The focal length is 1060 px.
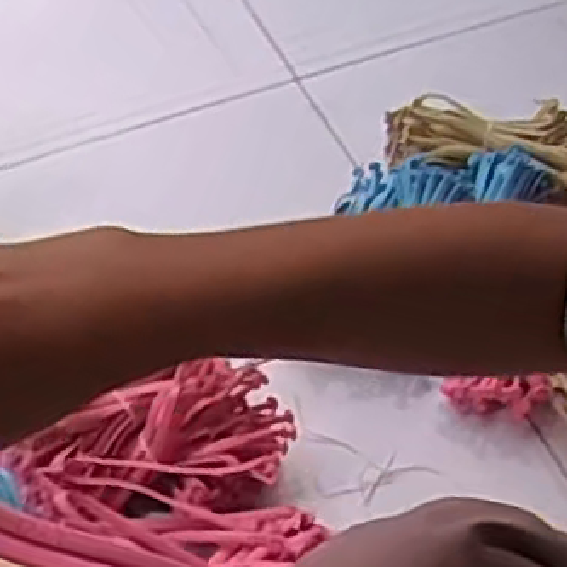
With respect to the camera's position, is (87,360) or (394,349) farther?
(394,349)

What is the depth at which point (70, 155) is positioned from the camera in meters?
1.185

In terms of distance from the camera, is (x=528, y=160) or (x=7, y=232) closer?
(x=528, y=160)

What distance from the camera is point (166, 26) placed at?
1446mm

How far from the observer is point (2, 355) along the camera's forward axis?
10.14 inches

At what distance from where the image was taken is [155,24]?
1444 millimetres

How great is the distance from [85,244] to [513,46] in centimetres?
112.0

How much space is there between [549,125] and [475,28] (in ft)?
0.845

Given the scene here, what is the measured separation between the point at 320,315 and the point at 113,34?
3.943 ft

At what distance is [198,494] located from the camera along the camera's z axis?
32.53 inches

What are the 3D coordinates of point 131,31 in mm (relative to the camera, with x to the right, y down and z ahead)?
(-204, -338, 1447)

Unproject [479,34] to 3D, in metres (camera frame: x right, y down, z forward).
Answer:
(0.230, -0.291, 1.276)

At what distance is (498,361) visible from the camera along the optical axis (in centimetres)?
38.7

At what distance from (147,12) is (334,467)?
2.598ft

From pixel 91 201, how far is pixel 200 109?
0.559 ft

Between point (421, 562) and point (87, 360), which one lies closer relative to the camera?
point (87, 360)

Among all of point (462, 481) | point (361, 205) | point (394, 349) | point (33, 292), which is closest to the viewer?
point (33, 292)

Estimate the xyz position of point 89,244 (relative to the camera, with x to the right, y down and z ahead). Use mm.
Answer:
(-53, -11, 292)

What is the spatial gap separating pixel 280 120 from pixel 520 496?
52.6 cm

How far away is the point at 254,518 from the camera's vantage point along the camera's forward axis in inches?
31.88

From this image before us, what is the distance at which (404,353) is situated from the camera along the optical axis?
364 millimetres

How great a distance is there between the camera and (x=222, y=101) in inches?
47.28

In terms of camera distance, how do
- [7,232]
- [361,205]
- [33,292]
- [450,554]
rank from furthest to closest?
[7,232] > [361,205] > [450,554] > [33,292]
